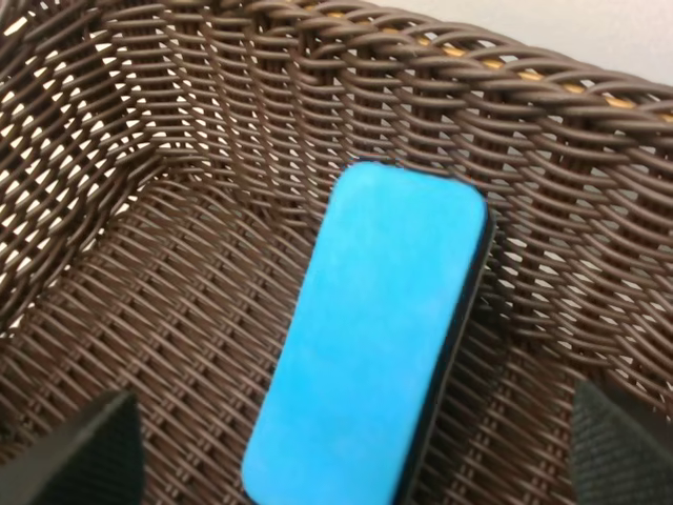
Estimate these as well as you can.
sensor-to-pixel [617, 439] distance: 9.7 cm
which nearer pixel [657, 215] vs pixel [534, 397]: pixel [657, 215]
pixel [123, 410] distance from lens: 10.7 cm
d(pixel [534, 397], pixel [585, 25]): 19.8 cm
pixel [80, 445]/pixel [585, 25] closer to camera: pixel [80, 445]
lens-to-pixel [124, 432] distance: 10.3 cm
